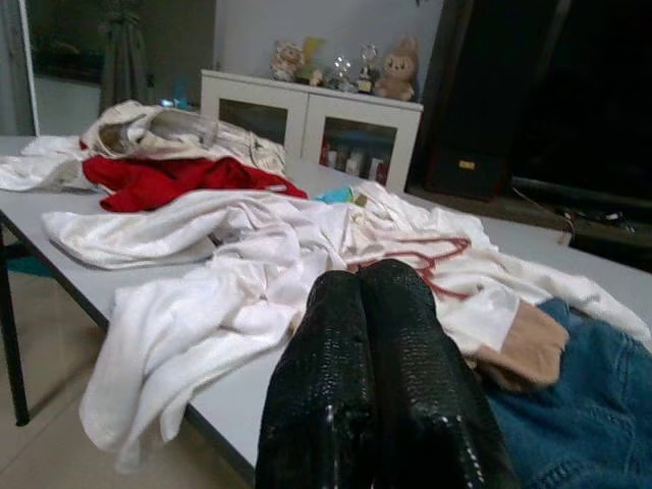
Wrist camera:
1. Work out how much farther the surface at [412, 125] lies from the camera than the surface at [564, 416] does. I need it in inches. No need to be exact.
44 in
2. Can you tell if the surface at [121, 115] is more than 40 in away from the camera? Reply YES or NO.
NO
3. Need to know the nearer one: the surface at [230, 174] or the surface at [25, 217].
the surface at [25, 217]
4. How far is the surface at [618, 426] from where the picture was taken? I need it in inches. No need to be exact.
12 in
5. The surface at [541, 450] — depth? I need it in inches. No need to be exact.
9 in
6. Calculate the distance from the surface at [541, 450] to the surface at [618, 426]. I need it in inches. No need to be exact.
5 in
7. How distant is the surface at [412, 125] from the surface at [564, 416]? I need it in inches. No need to be exact.
49 in
